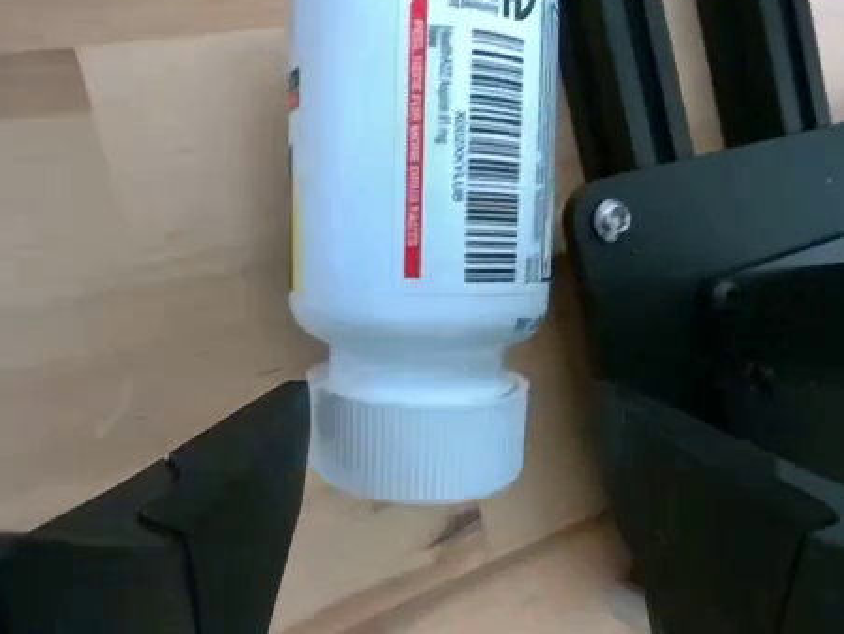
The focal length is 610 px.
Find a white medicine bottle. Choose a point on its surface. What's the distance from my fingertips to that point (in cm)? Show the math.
Where the fingertips would meet: at (458, 402), depth ≈ 10.9 cm
White medicine bottle: at (423, 164), depth ≈ 9.9 cm
Forward = object depth − fingertip depth = 9.9 − 10.9 = -1.0 cm
Right of the fingertips ≈ -0.7 cm
Down from the fingertips ≈ -4.0 cm
Straight-line distance = √(forward² + right² + down²) = √((-1.0)² + (-0.7)² + (-4.0)²) = 4.2 cm
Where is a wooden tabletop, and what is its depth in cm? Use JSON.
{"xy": [27, 202], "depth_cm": 12.1}
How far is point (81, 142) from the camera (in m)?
0.124
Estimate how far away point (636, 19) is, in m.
0.153
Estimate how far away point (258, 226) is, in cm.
13.7
